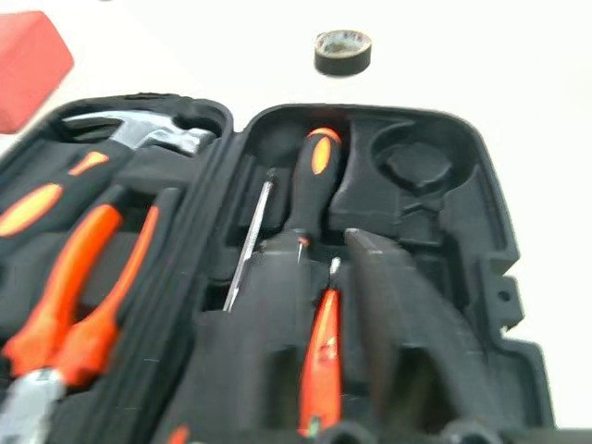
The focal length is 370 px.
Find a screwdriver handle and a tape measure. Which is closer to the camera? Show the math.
Screwdriver handle: pixel (317, 166), depth: about 20.5 cm
Tape measure: pixel (342, 51), depth: about 31.4 cm
Depths: 20.5 < 31.4
Answer: screwdriver handle
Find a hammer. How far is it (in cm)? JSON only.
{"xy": [48, 207], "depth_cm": 19.6}
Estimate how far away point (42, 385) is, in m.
0.14
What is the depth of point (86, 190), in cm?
20.6
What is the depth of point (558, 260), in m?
0.19
